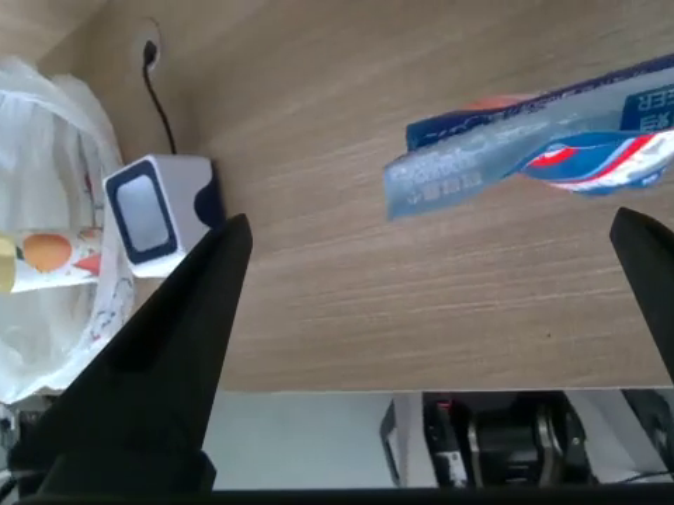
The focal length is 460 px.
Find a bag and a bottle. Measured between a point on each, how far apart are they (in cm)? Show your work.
Bag: pixel (35, 156), depth ≈ 56.5 cm
Bottle: pixel (17, 261), depth ≈ 44.8 cm
Gap in the image plane ≈ 14.8 cm
Depth gap = 56.5 − 44.8 = 11.7 cm
Total distance = √(gap in the image plane² + depth gap²) = √(14.8² + 11.7²) = 18.9 cm
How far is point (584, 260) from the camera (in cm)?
30.0
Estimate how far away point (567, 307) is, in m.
0.307
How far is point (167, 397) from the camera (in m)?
0.077
